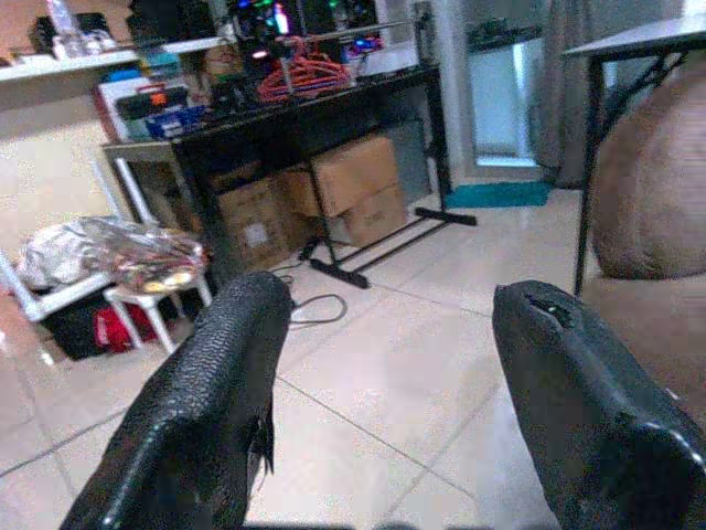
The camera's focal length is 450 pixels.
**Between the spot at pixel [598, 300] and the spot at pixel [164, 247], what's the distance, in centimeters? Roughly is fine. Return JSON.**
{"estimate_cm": 125}

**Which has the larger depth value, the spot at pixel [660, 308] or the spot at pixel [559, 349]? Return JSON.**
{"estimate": "spot at pixel [660, 308]"}

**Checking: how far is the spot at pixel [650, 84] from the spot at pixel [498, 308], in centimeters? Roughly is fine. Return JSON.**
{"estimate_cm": 140}

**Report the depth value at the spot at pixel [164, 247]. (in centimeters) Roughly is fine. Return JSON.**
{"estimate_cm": 146}

